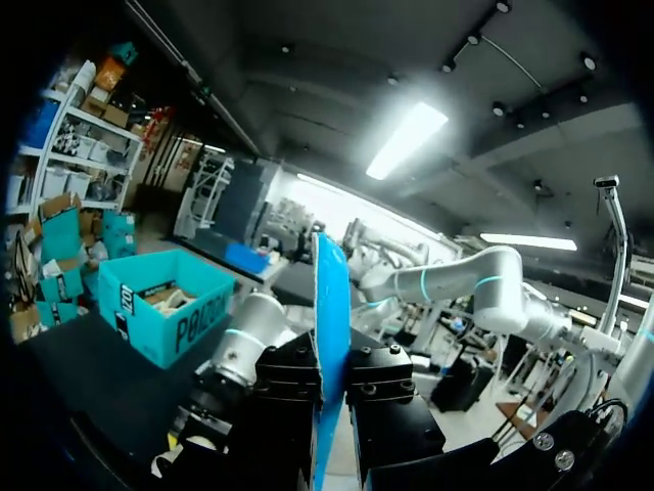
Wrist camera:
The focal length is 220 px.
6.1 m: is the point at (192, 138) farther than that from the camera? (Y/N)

N

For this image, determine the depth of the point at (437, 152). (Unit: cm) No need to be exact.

About 281 cm from the camera.

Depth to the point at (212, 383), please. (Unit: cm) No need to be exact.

Approximately 26 cm.

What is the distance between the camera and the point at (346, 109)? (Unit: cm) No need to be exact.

Roughly 283 cm.

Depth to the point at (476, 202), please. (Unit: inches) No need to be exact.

I'd say 135 in.

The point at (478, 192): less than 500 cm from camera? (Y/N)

Y

